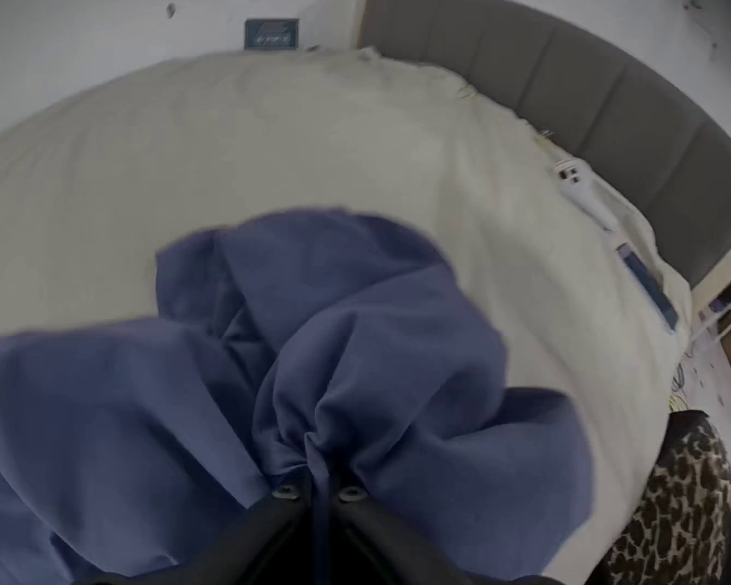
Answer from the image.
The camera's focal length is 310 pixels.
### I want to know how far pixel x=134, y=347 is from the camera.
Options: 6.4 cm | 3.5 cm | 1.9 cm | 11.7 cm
11.7 cm

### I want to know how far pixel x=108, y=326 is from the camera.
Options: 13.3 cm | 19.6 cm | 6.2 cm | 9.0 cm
13.3 cm

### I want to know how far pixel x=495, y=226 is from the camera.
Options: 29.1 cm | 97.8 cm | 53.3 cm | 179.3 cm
29.1 cm

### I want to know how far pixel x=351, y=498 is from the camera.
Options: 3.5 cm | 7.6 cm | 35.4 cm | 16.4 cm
7.6 cm

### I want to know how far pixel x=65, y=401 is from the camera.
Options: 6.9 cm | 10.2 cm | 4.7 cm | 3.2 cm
10.2 cm

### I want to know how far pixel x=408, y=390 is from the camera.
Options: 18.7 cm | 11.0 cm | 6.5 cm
11.0 cm

